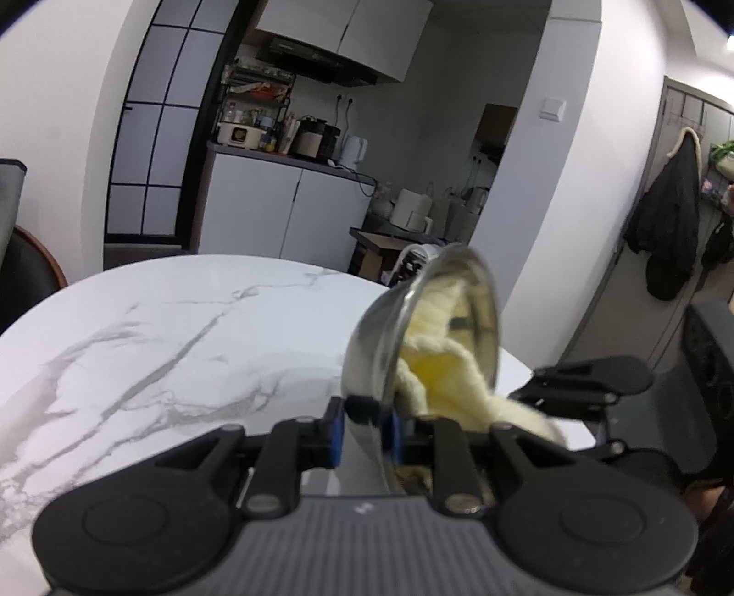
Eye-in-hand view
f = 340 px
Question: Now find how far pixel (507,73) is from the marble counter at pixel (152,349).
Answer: 2.67 meters.

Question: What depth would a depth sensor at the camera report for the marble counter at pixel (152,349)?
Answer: 0.22 meters.

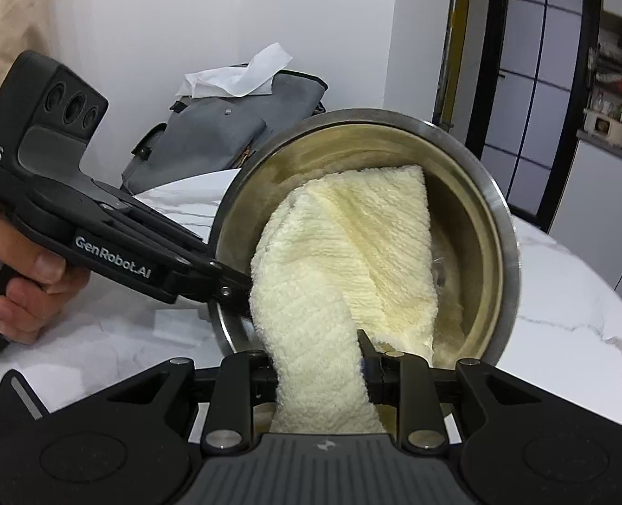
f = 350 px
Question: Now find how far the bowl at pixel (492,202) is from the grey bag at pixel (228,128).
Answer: 0.56 meters.

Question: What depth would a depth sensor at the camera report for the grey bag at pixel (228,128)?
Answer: 0.59 meters.

